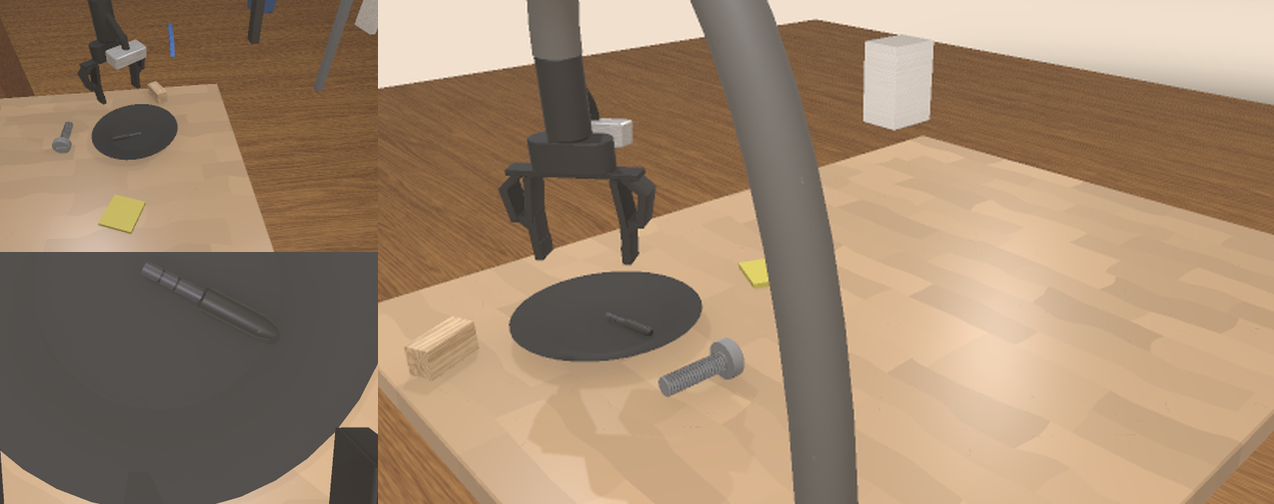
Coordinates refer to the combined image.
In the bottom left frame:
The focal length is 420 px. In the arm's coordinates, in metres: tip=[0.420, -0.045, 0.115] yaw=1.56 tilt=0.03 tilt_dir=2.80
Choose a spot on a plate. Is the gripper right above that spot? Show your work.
Plate: pixel (138, 348)
Going straight down, the gripper lands at: (160, 369)
Gap right in the picture ≈ -0.010 m
Gap up in the picture ≈ 0.010 m
Picture right, in the arm's axes = (cos(yaw), sin(yaw)) = (cos(1.56), sin(1.56)) = (0.011, 1.000)
Picture up, in the arm's axes = (-sin(yaw), cos(yaw)) = (-1.000, 0.011)
Move = gap right * picture right + gap up * picture up = -0.010 * (0.011, 1.000) + 0.010 * (-1.000, 0.011) = (-0.010, -0.010) m
New position = tip + move = (0.420, -0.045) + (-0.010, -0.010) = (0.410, -0.055) m
Length of the move = sqrt((-0.010)^2 + (-0.010)^2) = 0.014 m
Lined up (within 0.02 m)? 0.014 < 0.02, so yes
